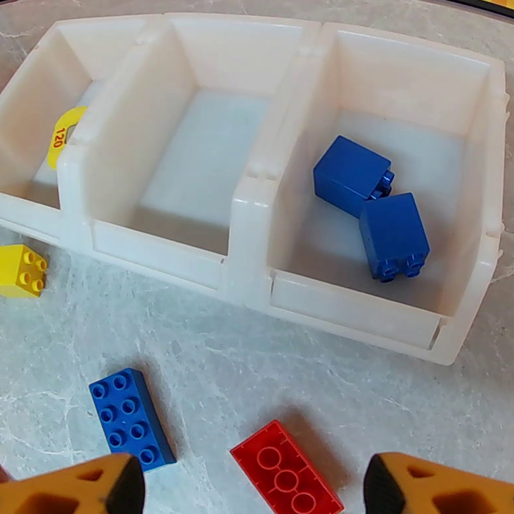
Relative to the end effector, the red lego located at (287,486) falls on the right.
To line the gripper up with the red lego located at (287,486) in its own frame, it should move 0.022 m right and 0.128 m down.
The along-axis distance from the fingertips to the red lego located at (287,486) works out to 0.069 m.
